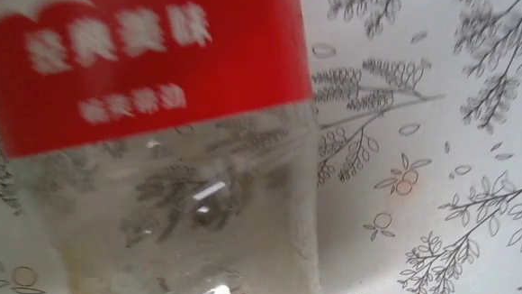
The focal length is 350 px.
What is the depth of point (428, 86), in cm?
10.8
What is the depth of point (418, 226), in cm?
11.8
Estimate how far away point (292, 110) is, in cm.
10.6
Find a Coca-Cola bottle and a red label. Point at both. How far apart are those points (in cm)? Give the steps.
Coca-Cola bottle: at (150, 96), depth ≈ 4.6 cm
Red label: at (86, 58), depth ≈ 4.4 cm
Difference in the image plane ≈ 0.9 cm
Depth difference = 4.6 - 4.4 = 0.2 cm
Total distance = √(difference in the image plane² + depth difference²) = √(0.9² + 0.2²) = 0.9 cm
